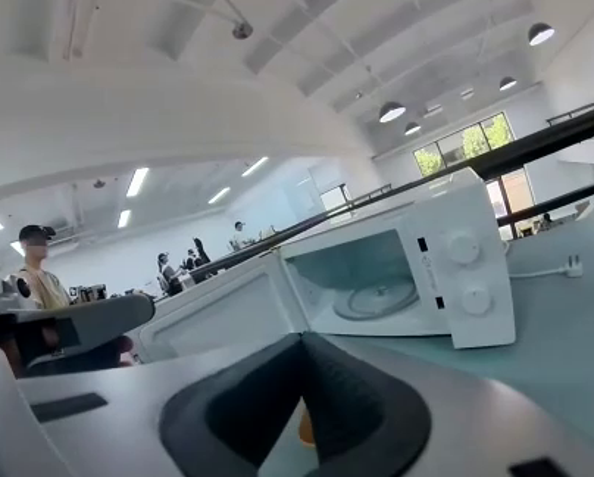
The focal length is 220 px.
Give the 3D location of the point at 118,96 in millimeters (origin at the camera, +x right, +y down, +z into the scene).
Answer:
(-1868, -1432, 1673)

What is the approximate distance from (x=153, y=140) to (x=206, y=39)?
5.233 feet

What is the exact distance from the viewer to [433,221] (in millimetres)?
263

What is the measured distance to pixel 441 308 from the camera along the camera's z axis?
0.317 metres

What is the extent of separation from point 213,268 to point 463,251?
187.8 centimetres

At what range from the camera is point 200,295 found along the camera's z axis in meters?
0.400

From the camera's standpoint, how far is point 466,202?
0.225 m

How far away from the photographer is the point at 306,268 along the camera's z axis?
586 mm

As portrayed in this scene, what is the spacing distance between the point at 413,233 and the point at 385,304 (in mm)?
218

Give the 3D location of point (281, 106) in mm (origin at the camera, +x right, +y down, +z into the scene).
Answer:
(-294, -2405, 3657)

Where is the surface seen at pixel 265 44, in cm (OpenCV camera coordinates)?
(-51.8, -301.5, 274.5)

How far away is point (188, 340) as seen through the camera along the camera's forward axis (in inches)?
14.65

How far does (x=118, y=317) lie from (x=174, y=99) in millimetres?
2959

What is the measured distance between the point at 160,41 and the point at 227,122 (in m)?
1.387

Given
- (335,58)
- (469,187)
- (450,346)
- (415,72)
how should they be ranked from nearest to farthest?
(469,187) → (450,346) → (335,58) → (415,72)

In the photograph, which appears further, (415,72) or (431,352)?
(415,72)

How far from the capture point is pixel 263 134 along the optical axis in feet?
10.529

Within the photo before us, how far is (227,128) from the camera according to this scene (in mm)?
2715

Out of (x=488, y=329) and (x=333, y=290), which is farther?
(x=333, y=290)

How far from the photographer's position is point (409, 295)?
44.9 cm

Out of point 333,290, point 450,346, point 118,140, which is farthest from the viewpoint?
point 118,140

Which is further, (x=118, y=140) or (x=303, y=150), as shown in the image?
(x=303, y=150)

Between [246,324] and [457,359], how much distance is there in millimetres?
398
